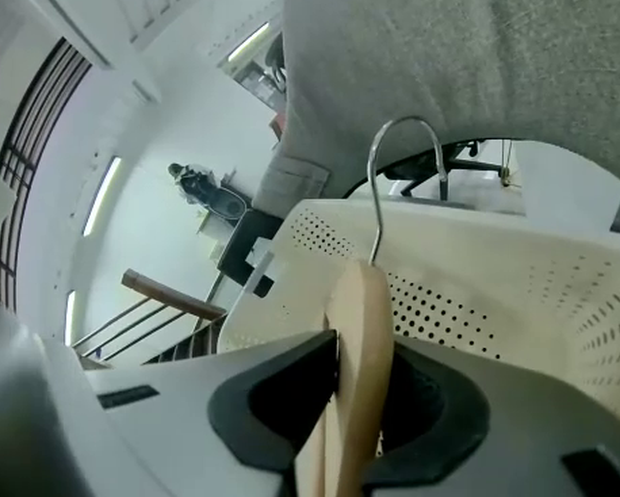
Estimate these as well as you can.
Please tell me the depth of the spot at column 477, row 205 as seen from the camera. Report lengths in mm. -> Approximately 779 millimetres.
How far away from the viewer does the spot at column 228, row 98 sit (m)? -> Approximately 2.866 metres.
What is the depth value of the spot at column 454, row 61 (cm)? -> Approximately 9.5 centimetres.
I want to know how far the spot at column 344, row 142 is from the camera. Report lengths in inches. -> Approximately 9.3 inches.
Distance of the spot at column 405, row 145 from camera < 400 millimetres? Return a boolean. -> True
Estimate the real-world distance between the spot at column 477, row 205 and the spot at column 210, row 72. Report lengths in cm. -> Approximately 411.6 centimetres.
